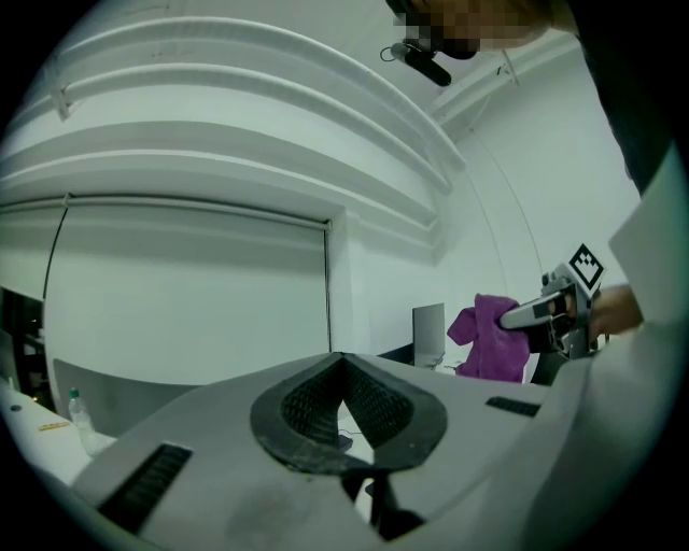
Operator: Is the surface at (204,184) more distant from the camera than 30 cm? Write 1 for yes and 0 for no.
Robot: 1
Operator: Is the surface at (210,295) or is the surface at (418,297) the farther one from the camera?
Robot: the surface at (418,297)
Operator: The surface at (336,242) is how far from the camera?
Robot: approx. 94.0 cm
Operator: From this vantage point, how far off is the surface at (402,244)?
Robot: approx. 114.8 cm
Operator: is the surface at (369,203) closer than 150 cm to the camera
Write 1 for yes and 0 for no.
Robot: 1
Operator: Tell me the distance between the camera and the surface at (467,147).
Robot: approx. 119.0 cm
